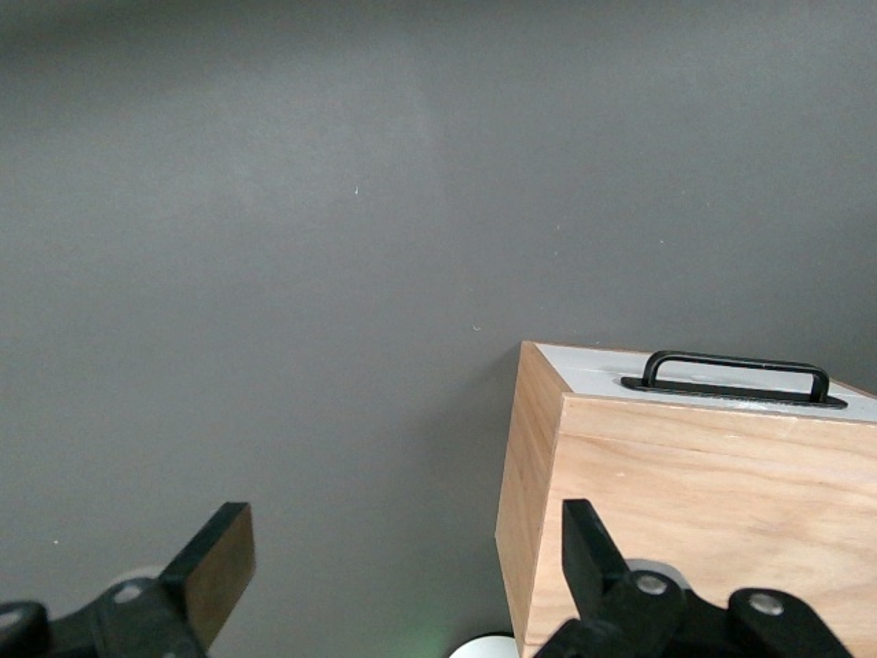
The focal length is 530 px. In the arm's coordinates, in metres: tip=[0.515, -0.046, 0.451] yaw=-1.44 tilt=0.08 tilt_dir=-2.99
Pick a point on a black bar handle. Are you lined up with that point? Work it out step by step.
Black bar handle: pixel (710, 359)
Spot straight below the gripper: (433, 321)
Gap right in the picture ≈ 0.243 m
Gap up in the picture ≈ -0.014 m
Picture right, in the arm's axes = (cos(yaw), sin(yaw)) = (cos(-1.44), sin(-1.44)) = (0.130, -0.991)
Picture up, in the arm's axes = (-sin(yaw), cos(yaw)) = (0.991, 0.130)
Move = gap right × picture right + gap up × picture up = 0.243 × (0.130, -0.991) + (-0.014) × (0.991, 0.130) = (0.018, -0.243) m
Goal = tip + move = (0.515, -0.046) + (0.018, -0.243) = (0.533, -0.289) m
Distance to move = √(0.018² + (-0.243)²) = 0.244 m
Lined up (within 0.02 m)? 0.244 ≥ 0.02, so no
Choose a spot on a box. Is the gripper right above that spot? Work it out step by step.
Box: pixel (737, 492)
Spot straight below the gripper: (433, 321)
Gap right in the picture ≈ 0.252 m
Gap up in the picture ≈ -0.117 m
Picture right, in the arm's axes = (cos(yaw), sin(yaw)) = (cos(-1.44), sin(-1.44)) = (0.130, -0.991)
Picture up, in the arm's axes = (-sin(yaw), cos(yaw)) = (0.991, 0.130)
Move = gap right × picture right + gap up × picture up = 0.252 × (0.130, -0.991) + (-0.117) × (0.991, 0.130) = (-0.083, -0.265) m
Goal = tip + move = (0.515, -0.046) + (-0.083, -0.265) = (0.432, -0.311) m
Distance to move = √((-0.083)² + (-0.265)²) = 0.278 m
Lined up (within 0.02 m)? 0.278 ≥ 0.02, so no
